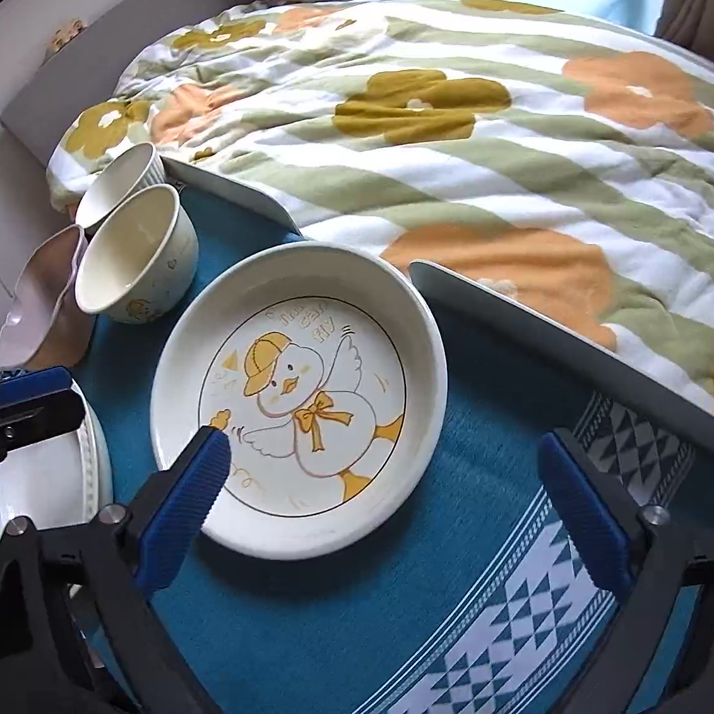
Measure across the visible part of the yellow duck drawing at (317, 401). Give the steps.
Real span ≈ 7.2 cm
Edges: (286, 456), (352, 342)
Apparent span = √((352 - 286)² + (456 - 342)²) = 132 px
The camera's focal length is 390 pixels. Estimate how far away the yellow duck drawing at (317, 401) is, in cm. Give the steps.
Distance = focal length · real span / apparent span = 390 · 7.2 / 132 = 21.3 cm
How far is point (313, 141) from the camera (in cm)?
59.8
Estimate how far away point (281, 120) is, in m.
0.650
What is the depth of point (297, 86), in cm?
69.7
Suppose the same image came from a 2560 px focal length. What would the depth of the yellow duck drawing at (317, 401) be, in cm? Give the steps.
Distance = focal length · real span / apparent span = 2560 · 7.2 / 132 = 139.6 cm
